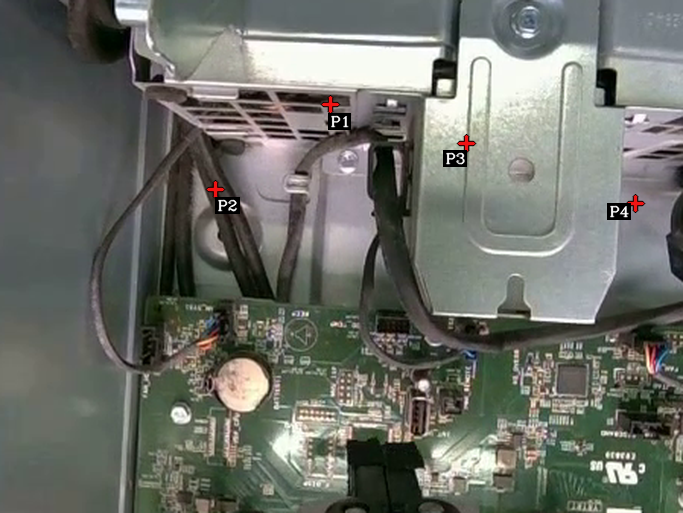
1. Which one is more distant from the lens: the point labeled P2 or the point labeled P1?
The point labeled P2
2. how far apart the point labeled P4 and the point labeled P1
5.6 inches
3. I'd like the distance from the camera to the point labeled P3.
5.6 inches
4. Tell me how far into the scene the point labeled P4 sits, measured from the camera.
9.3 inches
